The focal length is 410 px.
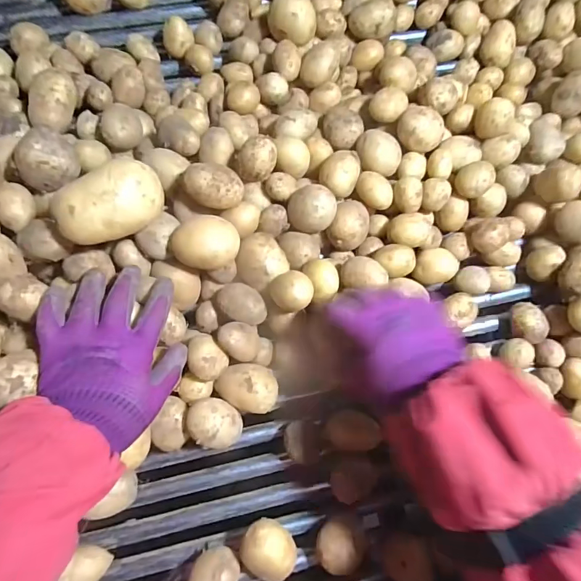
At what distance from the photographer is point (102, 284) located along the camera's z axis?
0.39 meters

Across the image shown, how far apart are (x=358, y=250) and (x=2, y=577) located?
406 millimetres

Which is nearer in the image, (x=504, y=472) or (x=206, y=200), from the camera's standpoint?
(x=504, y=472)

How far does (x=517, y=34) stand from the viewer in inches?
22.23

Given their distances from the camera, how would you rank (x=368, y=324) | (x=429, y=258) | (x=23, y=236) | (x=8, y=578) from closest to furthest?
(x=8, y=578) → (x=368, y=324) → (x=23, y=236) → (x=429, y=258)

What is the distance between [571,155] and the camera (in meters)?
0.52

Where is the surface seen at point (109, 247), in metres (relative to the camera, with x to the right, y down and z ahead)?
(-0.188, -0.045, 0.432)

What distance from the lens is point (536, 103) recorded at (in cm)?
56.6

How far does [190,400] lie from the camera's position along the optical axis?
41.3 centimetres

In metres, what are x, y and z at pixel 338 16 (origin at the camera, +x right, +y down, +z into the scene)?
(0.061, -0.350, 0.531)

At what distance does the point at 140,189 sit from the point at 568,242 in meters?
0.47

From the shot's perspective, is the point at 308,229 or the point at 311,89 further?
the point at 311,89

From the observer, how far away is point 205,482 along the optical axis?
1.389ft

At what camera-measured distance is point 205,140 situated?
0.45 m

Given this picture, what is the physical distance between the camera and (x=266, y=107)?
51.6 centimetres

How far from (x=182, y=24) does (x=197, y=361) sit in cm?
43.9

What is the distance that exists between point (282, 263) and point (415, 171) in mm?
193

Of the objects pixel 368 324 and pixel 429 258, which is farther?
pixel 429 258

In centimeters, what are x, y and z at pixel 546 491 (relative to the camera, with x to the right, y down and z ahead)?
(15.3, 12.1, 24.8)

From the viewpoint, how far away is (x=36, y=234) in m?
0.39

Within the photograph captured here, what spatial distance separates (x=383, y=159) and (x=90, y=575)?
507 mm

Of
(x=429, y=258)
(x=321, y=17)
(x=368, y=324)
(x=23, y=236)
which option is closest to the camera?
(x=368, y=324)

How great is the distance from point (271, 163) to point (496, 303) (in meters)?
0.32
